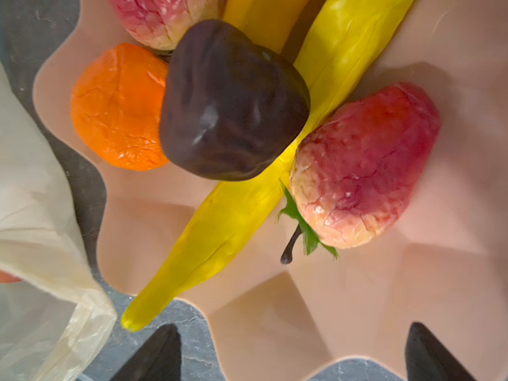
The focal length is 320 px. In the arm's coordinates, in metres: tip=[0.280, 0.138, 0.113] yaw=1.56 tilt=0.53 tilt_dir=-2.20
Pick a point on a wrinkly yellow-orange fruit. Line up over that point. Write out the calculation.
Wrinkly yellow-orange fruit: pixel (117, 96)
Going straight down, the gripper lands at: (352, 248)
Offset right in the picture ≈ -0.104 m
Offset up in the picture ≈ 0.070 m
Picture right, in the arm's axes = (cos(yaw), sin(yaw)) = (cos(1.56), sin(1.56)) = (0.011, 1.000)
Picture up, in the arm's axes = (-sin(yaw), cos(yaw)) = (-1.000, 0.011)
Move = offset right × picture right + offset up × picture up = -0.104 × (0.011, 1.000) + 0.070 × (-1.000, 0.011) = (-0.071, -0.103) m
New position = tip + move = (0.280, 0.138) + (-0.071, -0.103) = (0.209, 0.035) m
Length of the move = √((-0.071)² + (-0.103)²) = 0.125 m
Lined up before the move (within 0.02 m)? 0.125 ≥ 0.02, so no
